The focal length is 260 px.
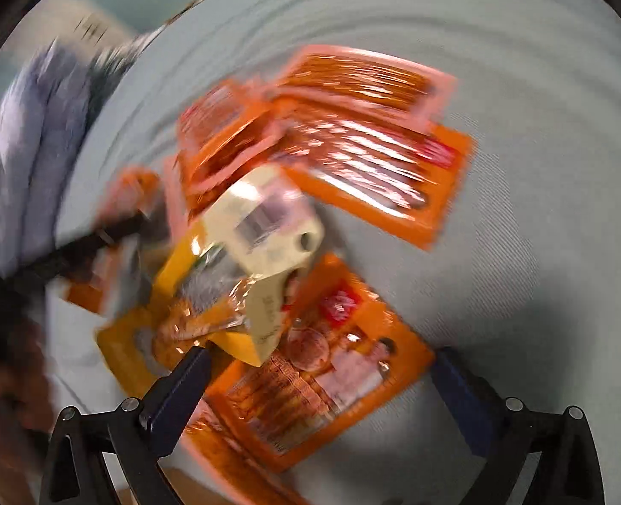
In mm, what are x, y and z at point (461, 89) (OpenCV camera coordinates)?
(110, -126, 148)

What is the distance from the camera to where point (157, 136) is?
11.79 inches

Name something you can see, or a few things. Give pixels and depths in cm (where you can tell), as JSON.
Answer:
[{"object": "large orange packet", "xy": [386, 171]}, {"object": "sheet", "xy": [535, 197], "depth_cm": 11.6}]

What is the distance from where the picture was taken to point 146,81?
0.439 meters

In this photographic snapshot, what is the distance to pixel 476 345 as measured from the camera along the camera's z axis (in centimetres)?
11.5

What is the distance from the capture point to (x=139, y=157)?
0.310m

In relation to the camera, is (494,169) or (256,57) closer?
(494,169)

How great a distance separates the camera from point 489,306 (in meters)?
0.117

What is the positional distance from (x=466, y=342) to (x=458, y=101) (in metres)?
0.162

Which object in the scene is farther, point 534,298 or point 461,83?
point 461,83

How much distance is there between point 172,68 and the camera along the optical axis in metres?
0.378

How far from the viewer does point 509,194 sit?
12.4 cm

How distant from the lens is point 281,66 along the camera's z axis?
0.747 feet

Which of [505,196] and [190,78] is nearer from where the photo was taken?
[505,196]

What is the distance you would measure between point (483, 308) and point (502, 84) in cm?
17.4

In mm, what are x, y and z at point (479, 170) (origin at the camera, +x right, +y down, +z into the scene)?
(102, -53, 134)

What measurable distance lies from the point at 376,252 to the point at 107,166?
20.33 inches

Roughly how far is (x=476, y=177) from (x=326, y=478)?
0.694ft
